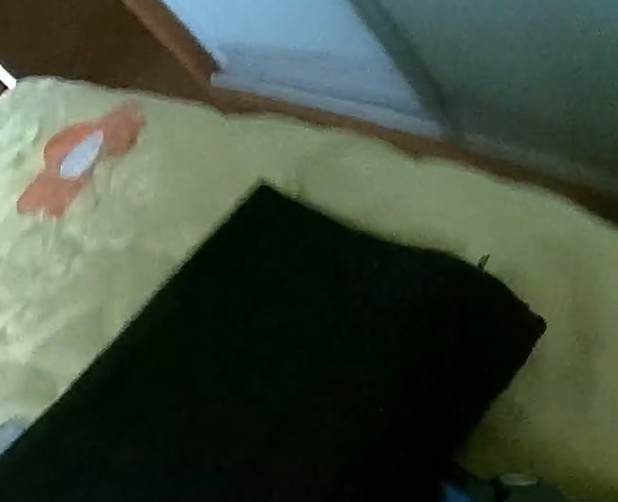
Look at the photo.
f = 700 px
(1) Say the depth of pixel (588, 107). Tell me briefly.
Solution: From where the picture was taken, pixel (588, 107) is about 610 millimeters away.
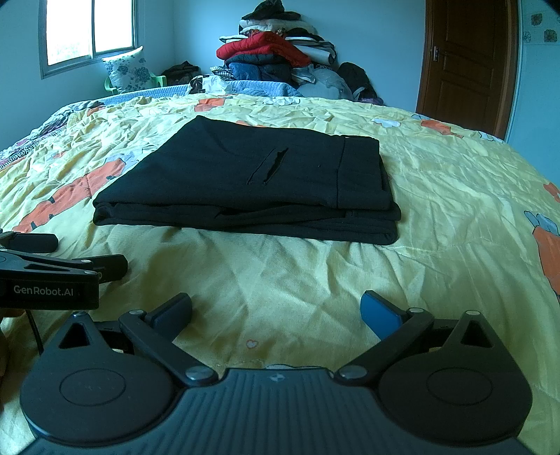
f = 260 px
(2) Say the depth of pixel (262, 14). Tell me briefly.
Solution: From where the picture was taken, pixel (262, 14) is about 1517 millimeters away.
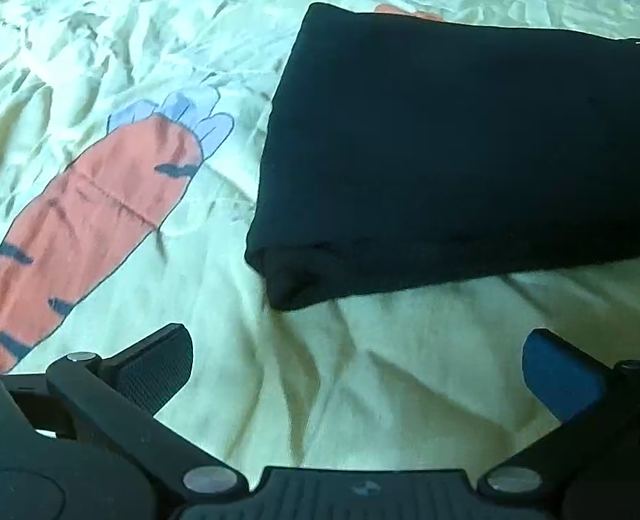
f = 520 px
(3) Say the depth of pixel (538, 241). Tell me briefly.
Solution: From where the picture was taken, pixel (538, 241) is about 186 millimeters away.
